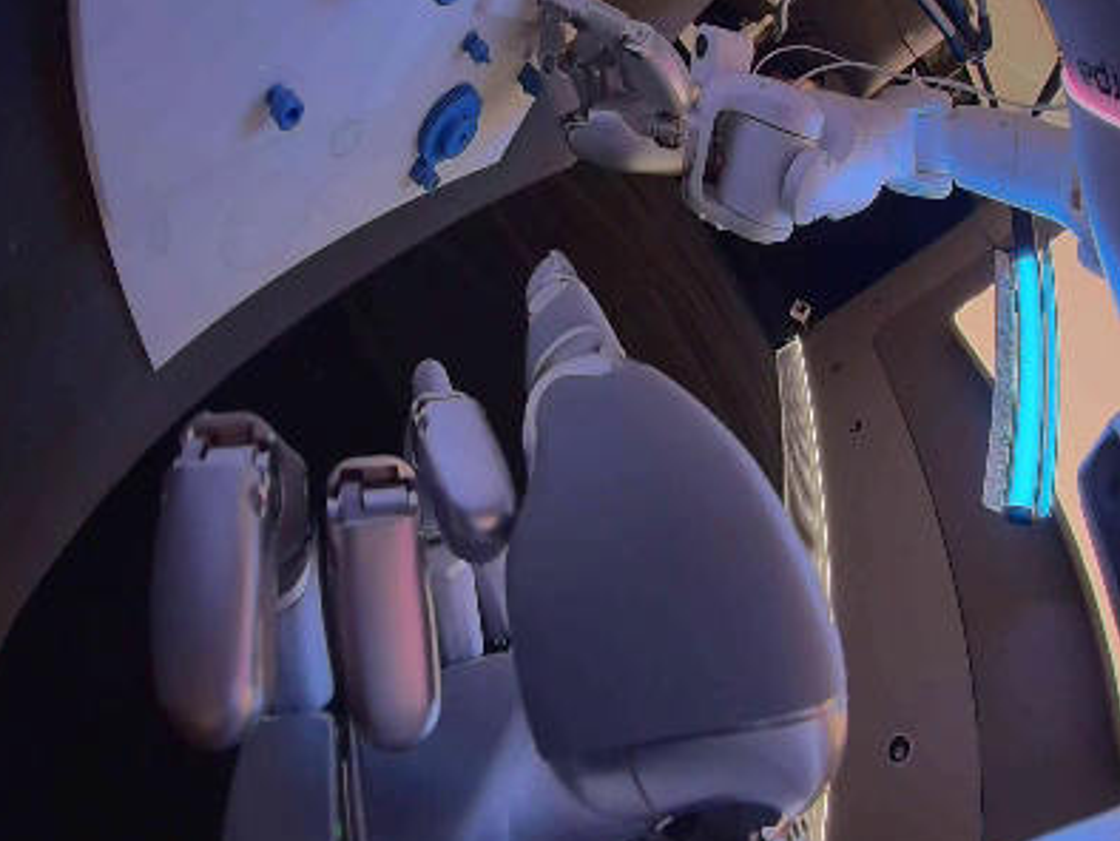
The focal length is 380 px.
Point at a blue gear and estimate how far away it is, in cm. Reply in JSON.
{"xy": [453, 120], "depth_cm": 25.1}
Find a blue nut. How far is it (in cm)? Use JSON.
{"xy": [285, 112], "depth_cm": 11.3}
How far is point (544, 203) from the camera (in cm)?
122.0
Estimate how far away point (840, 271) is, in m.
2.112
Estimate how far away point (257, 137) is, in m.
0.122
